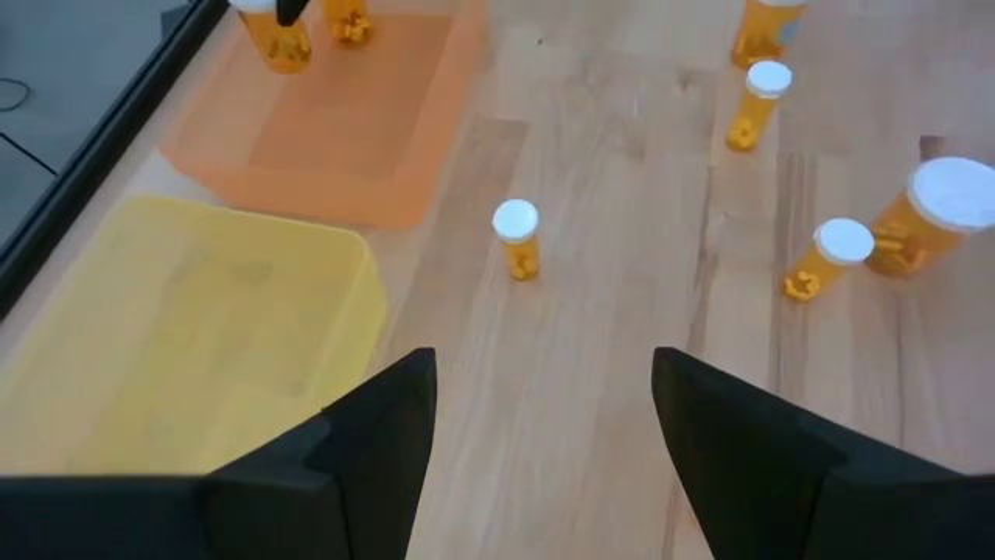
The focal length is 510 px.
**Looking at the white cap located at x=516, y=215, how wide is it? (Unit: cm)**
2.5 centimeters

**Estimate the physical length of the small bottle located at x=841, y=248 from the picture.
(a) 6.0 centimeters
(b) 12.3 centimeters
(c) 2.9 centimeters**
(a) 6.0 centimeters

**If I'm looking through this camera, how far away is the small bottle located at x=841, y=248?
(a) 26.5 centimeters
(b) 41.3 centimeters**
(a) 26.5 centimeters

